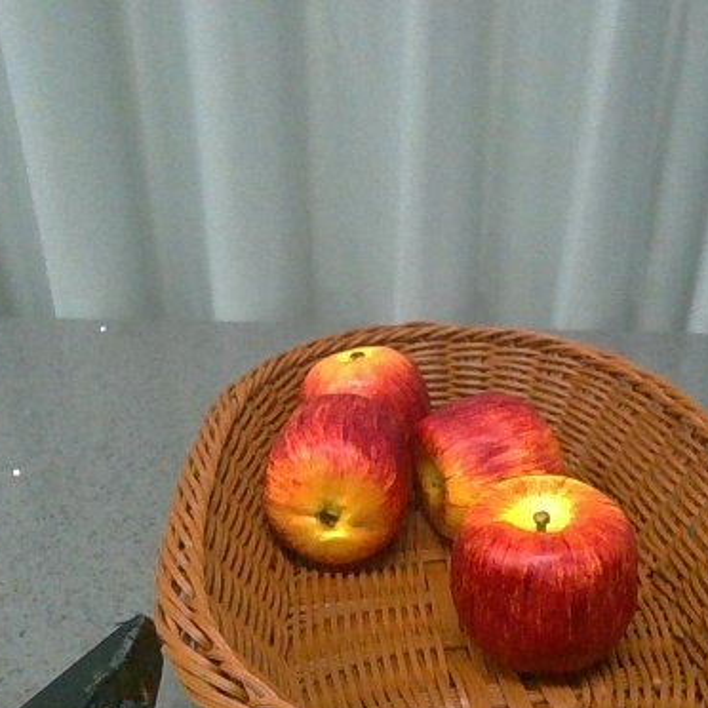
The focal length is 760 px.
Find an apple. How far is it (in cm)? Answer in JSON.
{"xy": [543, 562], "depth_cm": 24.6}
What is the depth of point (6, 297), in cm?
70.0
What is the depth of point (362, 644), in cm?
29.6
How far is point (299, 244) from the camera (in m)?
0.66
